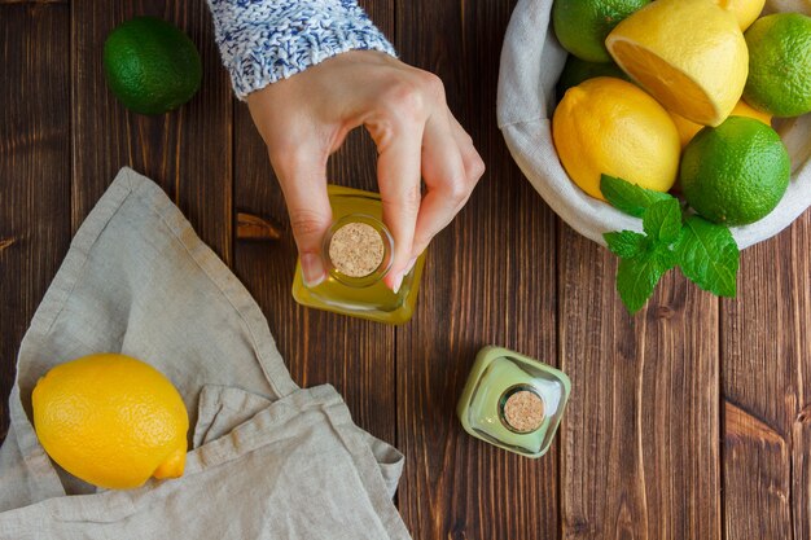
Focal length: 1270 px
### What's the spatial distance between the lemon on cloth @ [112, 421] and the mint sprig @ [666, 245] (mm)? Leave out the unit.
288

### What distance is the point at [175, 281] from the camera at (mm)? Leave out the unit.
711

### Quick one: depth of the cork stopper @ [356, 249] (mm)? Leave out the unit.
595

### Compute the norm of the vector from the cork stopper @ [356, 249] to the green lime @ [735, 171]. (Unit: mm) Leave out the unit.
183

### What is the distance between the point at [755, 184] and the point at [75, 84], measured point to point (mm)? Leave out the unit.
377

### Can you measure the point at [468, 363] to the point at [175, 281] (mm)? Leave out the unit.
171

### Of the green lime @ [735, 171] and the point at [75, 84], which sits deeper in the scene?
point at [75, 84]

